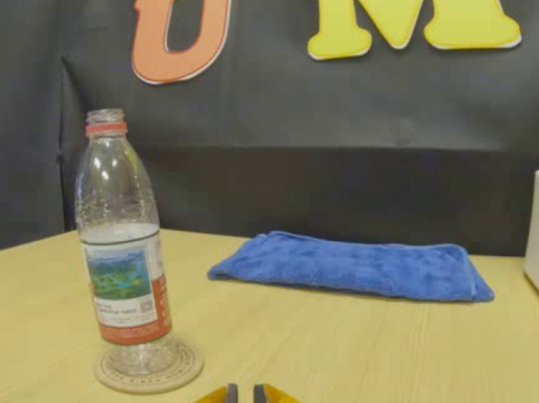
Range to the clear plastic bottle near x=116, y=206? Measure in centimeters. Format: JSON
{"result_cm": 26.9}
